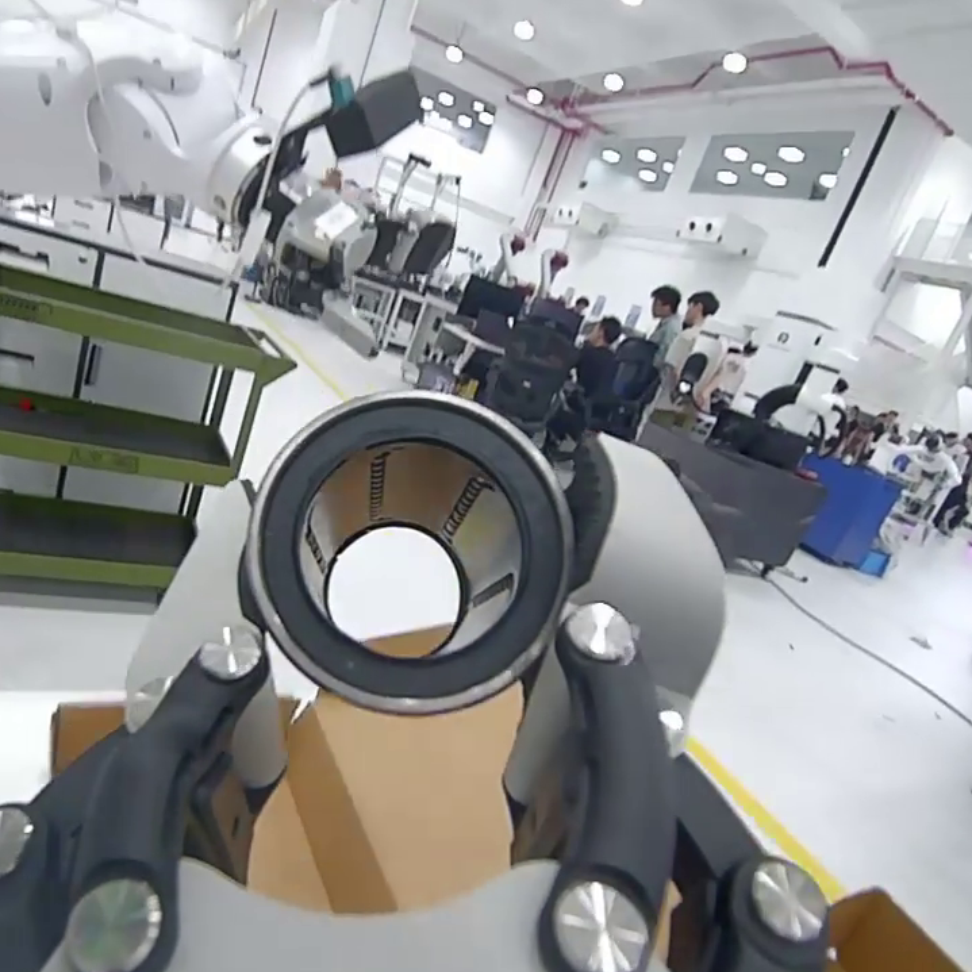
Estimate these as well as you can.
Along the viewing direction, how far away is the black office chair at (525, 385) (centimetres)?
About 371.9 centimeters from the camera.
